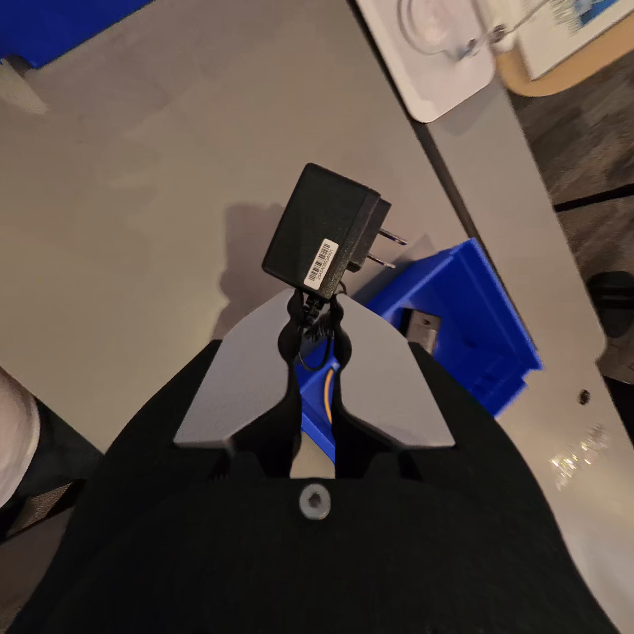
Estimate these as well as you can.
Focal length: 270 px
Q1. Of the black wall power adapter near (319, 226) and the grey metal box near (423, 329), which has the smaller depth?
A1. The black wall power adapter.

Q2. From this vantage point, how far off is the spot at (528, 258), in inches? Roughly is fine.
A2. 18 inches.

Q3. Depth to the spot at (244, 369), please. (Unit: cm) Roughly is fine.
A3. 8 centimeters.

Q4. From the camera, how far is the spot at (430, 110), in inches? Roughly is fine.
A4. 15 inches.

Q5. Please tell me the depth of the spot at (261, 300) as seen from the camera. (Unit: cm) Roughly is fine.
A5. 35 centimeters.

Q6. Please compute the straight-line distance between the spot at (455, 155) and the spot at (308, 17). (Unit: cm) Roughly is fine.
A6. 26 centimeters.

